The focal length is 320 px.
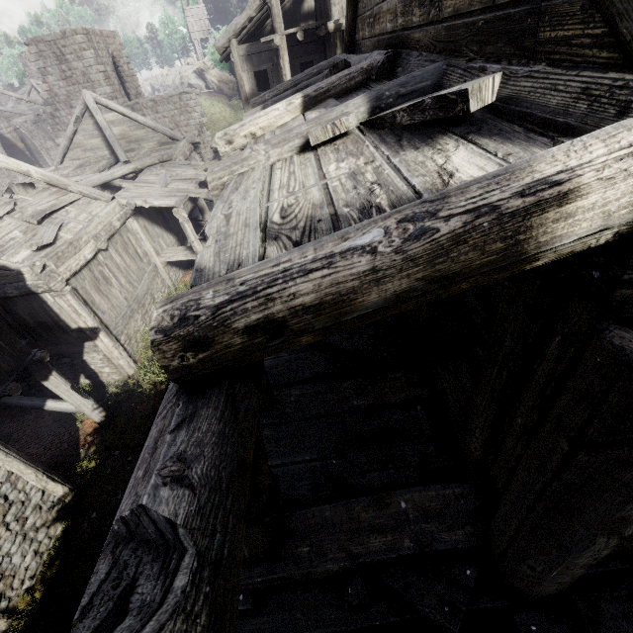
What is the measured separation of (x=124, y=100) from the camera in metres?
25.3

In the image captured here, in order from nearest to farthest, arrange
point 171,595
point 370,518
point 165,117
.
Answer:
point 171,595, point 370,518, point 165,117

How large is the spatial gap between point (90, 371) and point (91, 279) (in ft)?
11.3

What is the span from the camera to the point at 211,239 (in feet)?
6.49

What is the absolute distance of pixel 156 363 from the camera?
34.7ft

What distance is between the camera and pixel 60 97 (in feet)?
78.0

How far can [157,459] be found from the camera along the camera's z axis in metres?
1.24

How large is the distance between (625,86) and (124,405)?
491 inches

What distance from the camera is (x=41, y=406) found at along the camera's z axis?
917cm

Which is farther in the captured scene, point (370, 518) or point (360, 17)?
point (360, 17)

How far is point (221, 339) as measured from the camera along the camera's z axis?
51.4 inches

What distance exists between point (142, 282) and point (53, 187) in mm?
4557

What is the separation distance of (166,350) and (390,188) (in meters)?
1.39

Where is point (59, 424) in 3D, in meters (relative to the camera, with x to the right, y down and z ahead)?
(-8.98, 3.79, 11.07)

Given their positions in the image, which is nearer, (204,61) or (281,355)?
(281,355)

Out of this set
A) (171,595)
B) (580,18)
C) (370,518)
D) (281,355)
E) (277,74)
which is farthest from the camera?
(277,74)

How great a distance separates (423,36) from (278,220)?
296cm

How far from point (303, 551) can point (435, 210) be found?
3.02m

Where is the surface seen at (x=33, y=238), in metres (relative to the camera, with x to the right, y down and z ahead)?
(-8.81, -2.41, 9.84)

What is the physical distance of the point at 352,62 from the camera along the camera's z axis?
5613 mm

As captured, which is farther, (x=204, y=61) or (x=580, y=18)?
(x=204, y=61)

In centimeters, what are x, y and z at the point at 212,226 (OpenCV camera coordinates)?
(-71, -61, 214)

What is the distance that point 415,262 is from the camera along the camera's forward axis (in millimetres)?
1172
